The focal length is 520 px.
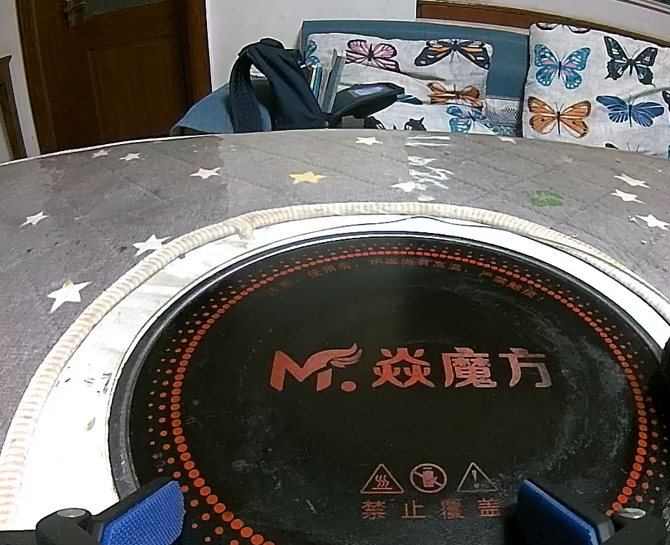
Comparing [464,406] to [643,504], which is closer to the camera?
[643,504]

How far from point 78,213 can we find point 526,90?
1.672 m

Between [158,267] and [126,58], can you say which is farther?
[126,58]

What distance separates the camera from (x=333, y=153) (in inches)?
16.75

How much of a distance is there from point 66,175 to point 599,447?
459mm

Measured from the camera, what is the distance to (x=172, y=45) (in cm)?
208.3

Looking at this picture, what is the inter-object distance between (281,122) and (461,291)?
1010 millimetres

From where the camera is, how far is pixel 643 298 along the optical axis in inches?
9.57

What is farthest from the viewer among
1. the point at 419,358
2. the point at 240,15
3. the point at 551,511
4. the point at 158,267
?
the point at 240,15

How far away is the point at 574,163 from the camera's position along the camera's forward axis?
0.429 m

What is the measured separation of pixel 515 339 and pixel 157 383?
15.3 centimetres

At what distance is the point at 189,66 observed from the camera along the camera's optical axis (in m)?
1.961

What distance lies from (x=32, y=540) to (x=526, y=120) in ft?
5.993

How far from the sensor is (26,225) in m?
0.339

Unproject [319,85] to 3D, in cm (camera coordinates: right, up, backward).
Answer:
(-3.8, 46.0, -121.3)

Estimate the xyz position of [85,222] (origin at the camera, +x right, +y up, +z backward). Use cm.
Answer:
(-17.3, 4.0, -33.3)

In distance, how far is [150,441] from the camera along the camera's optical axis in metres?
0.170

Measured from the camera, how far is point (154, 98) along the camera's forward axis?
2209 millimetres

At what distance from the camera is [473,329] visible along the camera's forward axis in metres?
0.224

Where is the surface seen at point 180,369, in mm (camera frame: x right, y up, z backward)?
(-64, -38, -204)

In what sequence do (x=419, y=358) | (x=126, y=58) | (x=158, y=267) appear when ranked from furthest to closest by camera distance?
(x=126, y=58) > (x=158, y=267) > (x=419, y=358)

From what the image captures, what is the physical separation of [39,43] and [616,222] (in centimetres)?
236.6

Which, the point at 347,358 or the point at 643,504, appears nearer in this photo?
the point at 643,504
